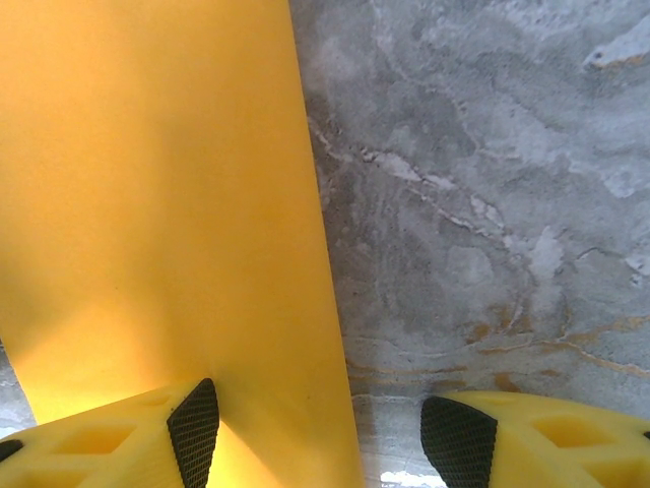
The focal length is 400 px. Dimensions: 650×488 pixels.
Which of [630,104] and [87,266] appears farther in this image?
[87,266]

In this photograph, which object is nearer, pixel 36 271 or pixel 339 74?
pixel 339 74

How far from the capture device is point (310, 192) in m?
0.08

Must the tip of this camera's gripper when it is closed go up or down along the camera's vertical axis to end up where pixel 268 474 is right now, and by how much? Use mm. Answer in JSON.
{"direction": "down", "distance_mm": 23}

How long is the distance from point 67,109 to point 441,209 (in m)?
0.08

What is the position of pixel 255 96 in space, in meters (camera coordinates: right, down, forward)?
(-0.013, -0.027, 0.072)

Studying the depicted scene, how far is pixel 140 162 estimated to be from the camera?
0.08 meters

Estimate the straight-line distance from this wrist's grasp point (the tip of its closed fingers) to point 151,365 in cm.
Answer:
4.4

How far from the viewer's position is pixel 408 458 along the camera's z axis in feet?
0.30

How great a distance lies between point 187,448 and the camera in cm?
7.7

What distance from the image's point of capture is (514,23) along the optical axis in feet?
0.20

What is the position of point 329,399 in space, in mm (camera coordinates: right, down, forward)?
(1, 35, 90)

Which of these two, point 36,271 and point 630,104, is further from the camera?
point 36,271

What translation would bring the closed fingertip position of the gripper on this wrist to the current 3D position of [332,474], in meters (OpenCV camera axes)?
(0.000, 0.021, 0.003)

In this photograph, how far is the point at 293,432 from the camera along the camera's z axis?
9.5 centimetres

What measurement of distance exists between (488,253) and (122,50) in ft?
0.26

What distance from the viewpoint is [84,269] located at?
91 millimetres

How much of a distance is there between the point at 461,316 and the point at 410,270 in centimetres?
1.4

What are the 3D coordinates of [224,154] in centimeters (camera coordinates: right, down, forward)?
(-2.0, -1.7, 7.7)

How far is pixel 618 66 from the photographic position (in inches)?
2.44

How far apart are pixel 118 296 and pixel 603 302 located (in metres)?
0.10

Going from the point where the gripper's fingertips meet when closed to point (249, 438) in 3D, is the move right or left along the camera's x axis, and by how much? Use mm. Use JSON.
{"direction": "left", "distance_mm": 20}

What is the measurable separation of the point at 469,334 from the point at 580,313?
21 mm

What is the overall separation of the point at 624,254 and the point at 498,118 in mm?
34

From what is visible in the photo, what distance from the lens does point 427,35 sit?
0.212 ft
